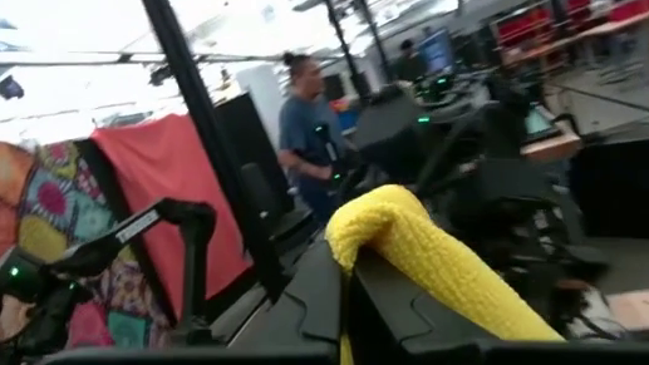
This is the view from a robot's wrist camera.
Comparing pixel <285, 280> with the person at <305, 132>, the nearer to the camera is pixel <285, 280>.
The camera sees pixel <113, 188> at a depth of 9 ft.
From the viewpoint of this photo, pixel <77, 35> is 10 ft away.
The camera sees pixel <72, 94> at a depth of 10 ft.
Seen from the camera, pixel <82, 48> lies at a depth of 11 ft.
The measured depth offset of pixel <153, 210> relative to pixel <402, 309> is 2 ft.
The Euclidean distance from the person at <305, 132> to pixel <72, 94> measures 6 ft.
